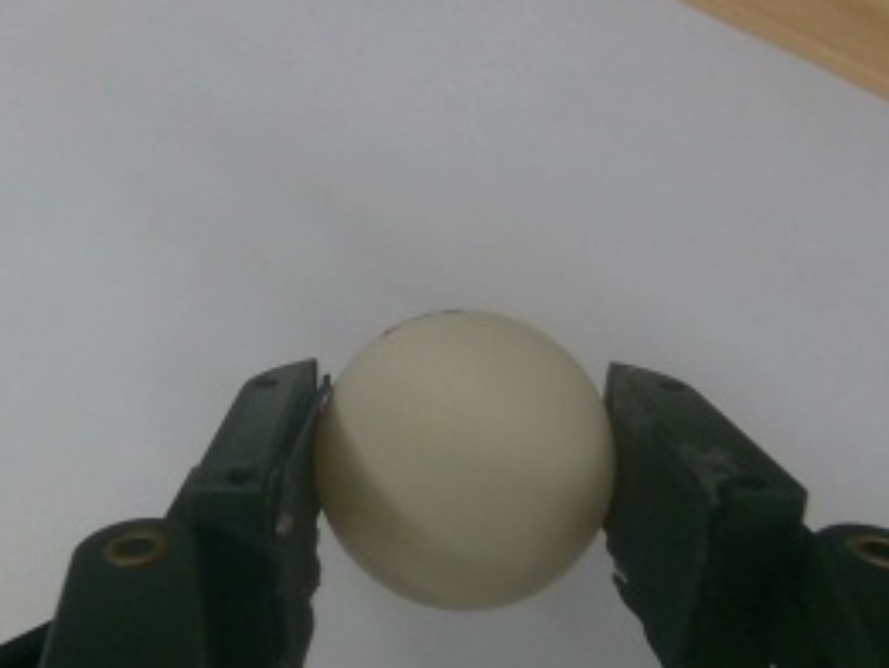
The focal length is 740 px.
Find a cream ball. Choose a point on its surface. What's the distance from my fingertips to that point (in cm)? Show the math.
Where the fingertips would meet: at (445, 427), depth ≈ 11.2 cm
Cream ball: at (461, 458), depth ≈ 8.8 cm
Forward = object depth - fingertip depth = 8.8 - 11.2 = -2.4 cm
Right of the fingertips ≈ 0.0 cm
Down from the fingertips ≈ 0.2 cm
Straight-line distance = sqrt(forward^2 + right^2 + down^2) = sqrt((-2.4)^2 + 0.0^2 + 0.2^2) = 2.4 cm
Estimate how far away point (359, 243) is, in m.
0.229
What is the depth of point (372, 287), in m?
0.223
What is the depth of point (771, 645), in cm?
7.4
